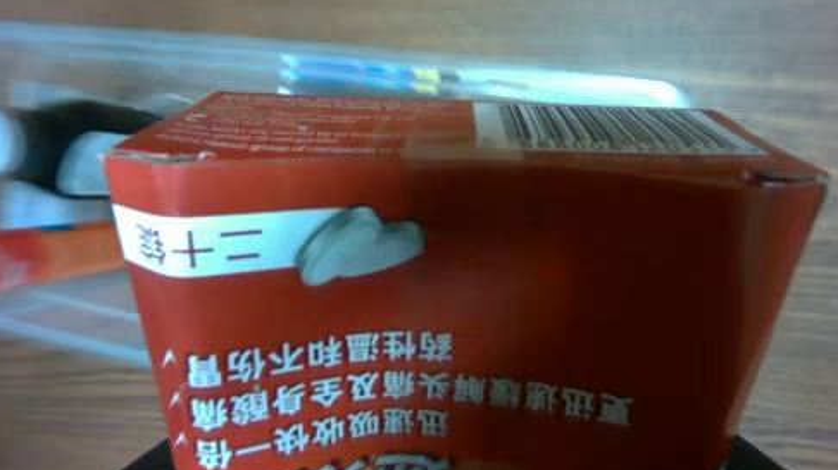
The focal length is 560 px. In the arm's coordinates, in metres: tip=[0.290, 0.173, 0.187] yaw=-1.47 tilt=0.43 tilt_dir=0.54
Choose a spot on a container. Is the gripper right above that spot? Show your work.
Container: at (7, 55)
Going straight down, the gripper lands at: (449, 412)
Error right in the picture ≈ -0.332 m
Error up in the picture ≈ 0.119 m
Picture right, in the arm's axes = (cos(yaw), sin(yaw)) = (cos(-1.47), sin(-1.47)) = (0.101, -0.995)
Picture up, in the arm's axes = (-sin(yaw), cos(yaw)) = (0.995, 0.101)
Move = error right · picture right + error up · picture up = -0.332 · (0.101, -0.995) + 0.119 · (0.995, 0.101) = (0.085, 0.342) m
Goal = tip + move = (0.290, 0.173) + (0.085, 0.342) = (0.375, 0.515) m
Distance to move = √(0.085² + 0.342²) = 0.352 m
Lined up (within 0.02 m)? 0.352 ≥ 0.02, so no
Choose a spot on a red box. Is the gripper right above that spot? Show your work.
Red box: at (456, 314)
Going straight down, the gripper lands at: (449, 412)
Error right in the picture ≈ 0.008 m
Error up in the picture ≈ 0.025 m
Picture right, in the arm's axes = (cos(yaw), sin(yaw)) = (cos(-1.47), sin(-1.47)) = (0.101, -0.995)
Picture up, in the arm's axes = (-sin(yaw), cos(yaw)) = (0.995, 0.101)
Move = error right · picture right + error up · picture up = 0.008 · (0.101, -0.995) + 0.025 · (0.995, 0.101) = (0.026, -0.005) m
Goal = tip + move = (0.290, 0.173) + (0.026, -0.005) = (0.316, 0.168) m
Distance to move = √(0.026² + (-0.005)²) = 0.026 m
Lined up (within 0.02 m)? 0.026 ≥ 0.02, so no
